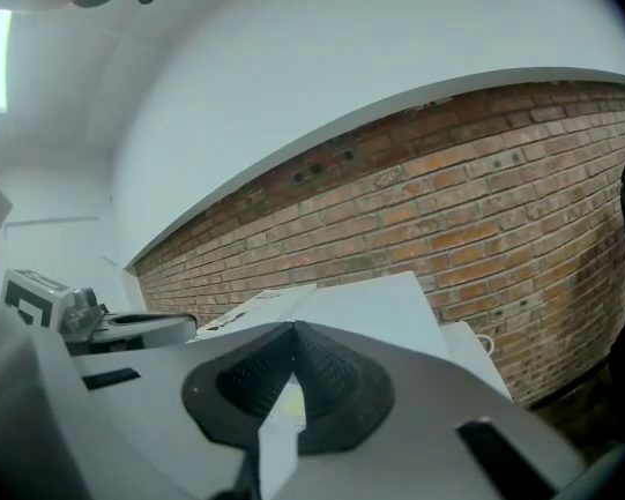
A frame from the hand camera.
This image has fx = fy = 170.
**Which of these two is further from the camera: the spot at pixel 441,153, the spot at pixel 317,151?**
spot at pixel 317,151

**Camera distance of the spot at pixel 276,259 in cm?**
69.0

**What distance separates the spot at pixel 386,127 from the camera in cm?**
45.7

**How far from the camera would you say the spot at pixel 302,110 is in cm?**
40.8

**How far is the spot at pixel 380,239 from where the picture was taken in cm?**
53.3

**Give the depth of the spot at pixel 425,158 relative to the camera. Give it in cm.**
43.8

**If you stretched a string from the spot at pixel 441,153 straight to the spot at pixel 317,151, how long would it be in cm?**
39.9

